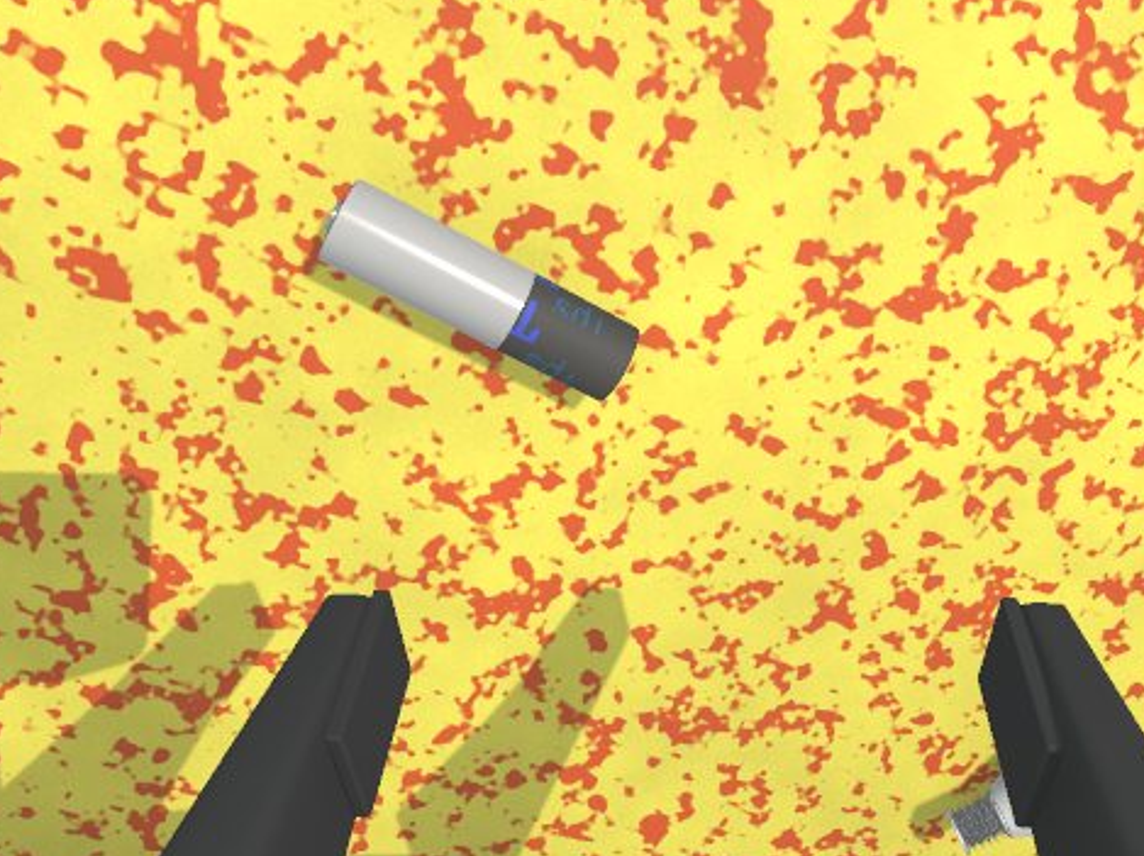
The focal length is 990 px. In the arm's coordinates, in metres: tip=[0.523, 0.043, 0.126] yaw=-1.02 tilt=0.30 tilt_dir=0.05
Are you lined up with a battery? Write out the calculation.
Battery: pixel (476, 291)
Going straight down, the gripper lands at: (630, 361)
Offset right in the image ≈ -0.032 m
Offset up in the image ≈ 0.023 m
Image right, in the arm's axes = (cos(yaw), sin(yaw)) = (cos(-1.02), sin(-1.02)) = (0.523, -0.852)
Image up, in the arm's axes = (-sin(yaw), cos(yaw)) = (0.852, 0.523)
Move = offset right · image right + offset up · image up = -0.032 · (0.523, -0.852) + 0.023 · (0.852, 0.523) = (0.003, 0.039) m
Goal = tip + move = (0.523, 0.043) + (0.003, 0.039) = (0.526, 0.082) m
Distance to move = √(0.003² + 0.039²) = 0.039 m
Lined up (within 0.02 m)? 0.039 ≥ 0.02, so no
